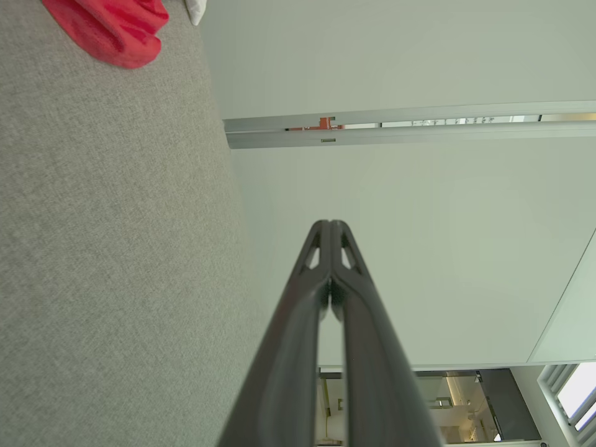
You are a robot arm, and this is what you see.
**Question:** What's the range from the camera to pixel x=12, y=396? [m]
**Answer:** The depth is 0.139 m.

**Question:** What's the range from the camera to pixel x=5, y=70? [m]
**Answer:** The depth is 0.133 m.

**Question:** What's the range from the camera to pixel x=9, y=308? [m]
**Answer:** The depth is 0.138 m.

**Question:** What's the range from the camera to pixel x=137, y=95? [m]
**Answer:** The depth is 0.217 m.

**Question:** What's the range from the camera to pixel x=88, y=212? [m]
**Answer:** The depth is 0.178 m.

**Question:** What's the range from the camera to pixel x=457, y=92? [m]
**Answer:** The depth is 0.613 m.

